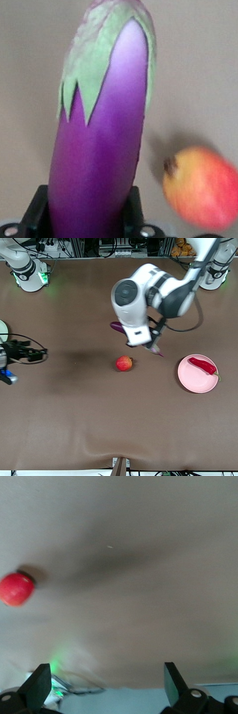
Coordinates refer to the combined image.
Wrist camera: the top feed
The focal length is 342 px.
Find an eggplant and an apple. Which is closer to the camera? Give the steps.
Eggplant: at (98, 139), depth ~ 11.8 cm
Apple: at (203, 188), depth ~ 30.8 cm
Depths: 11.8 < 30.8
Closer: eggplant
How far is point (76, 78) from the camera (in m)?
0.122
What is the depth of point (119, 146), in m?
0.120
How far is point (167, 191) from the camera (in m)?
0.331
